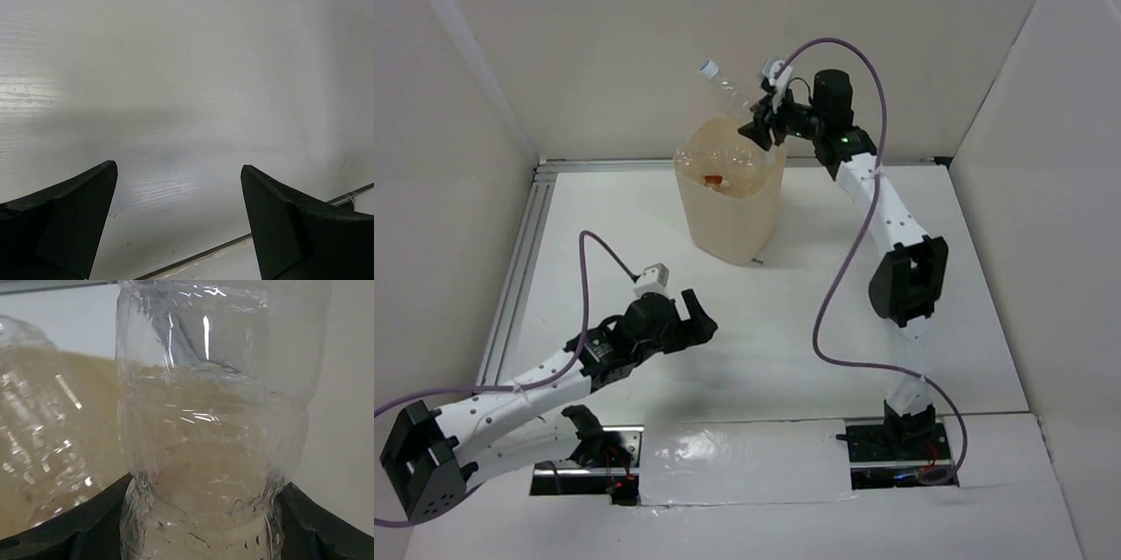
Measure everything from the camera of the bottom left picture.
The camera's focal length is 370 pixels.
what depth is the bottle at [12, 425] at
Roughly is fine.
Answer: Around 7 inches
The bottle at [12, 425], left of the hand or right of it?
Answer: Left
